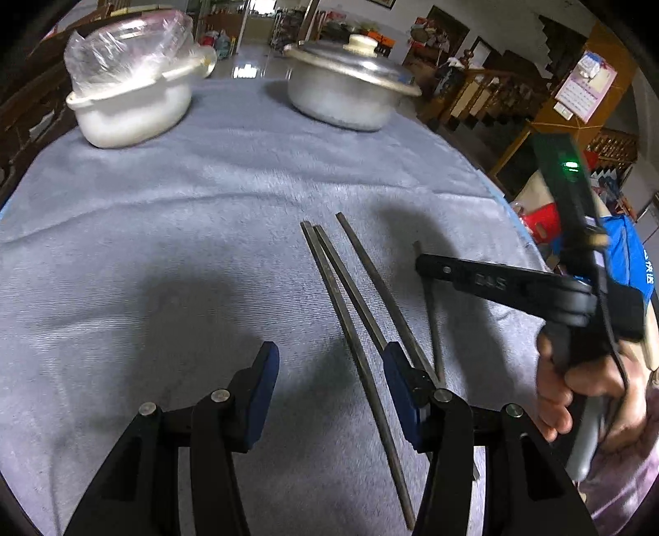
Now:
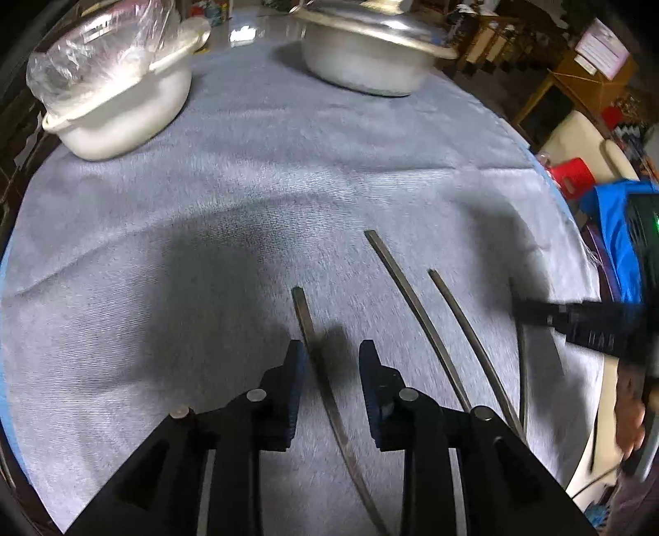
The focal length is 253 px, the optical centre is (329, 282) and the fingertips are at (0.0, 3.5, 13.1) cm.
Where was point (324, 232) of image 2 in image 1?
[278, 222]
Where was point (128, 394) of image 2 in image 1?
[81, 332]
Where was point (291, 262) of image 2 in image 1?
[245, 240]
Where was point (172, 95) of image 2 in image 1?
[175, 104]
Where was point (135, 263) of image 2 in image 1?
[117, 227]
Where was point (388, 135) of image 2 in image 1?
[349, 158]
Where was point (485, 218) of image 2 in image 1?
[435, 231]
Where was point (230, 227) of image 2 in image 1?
[200, 209]
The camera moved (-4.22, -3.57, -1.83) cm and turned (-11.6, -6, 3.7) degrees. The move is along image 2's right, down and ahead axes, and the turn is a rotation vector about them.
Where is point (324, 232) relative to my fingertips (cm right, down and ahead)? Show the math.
Match in image 1: (278, 222)
Lens distortion: too large to triangulate
Depth by eye ≈ 18.4 cm
Right of the camera = (x − centre x) × depth / focal length = (324 − 329) × 18.4 / 253 = -0.4 cm
Down from the camera = (y − centre y) × depth / focal length = (232 − 282) × 18.4 / 253 = -3.6 cm
From the fingertips = (right, down, depth) − fingertips = (-0.4, -3.6, 18.4) − (0.0, 3.5, 13.1) = (-0.4, -7.1, 5.3) cm
Would closing now pinch that exact spot? no
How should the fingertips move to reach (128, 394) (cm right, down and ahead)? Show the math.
Match in image 1: (81, 332)
Lens distortion: too large to triangulate
Depth by eye ≈ 11.9 cm
Right of the camera ≈ -13.7 cm
Down from the camera ≈ 7.6 cm
From the fingertips = (right, down, depth) − fingertips = (-13.7, 7.6, 11.9) − (0.0, 3.5, 13.1) = (-13.7, 4.1, -1.2) cm
Would closing now pinch that exact spot? no
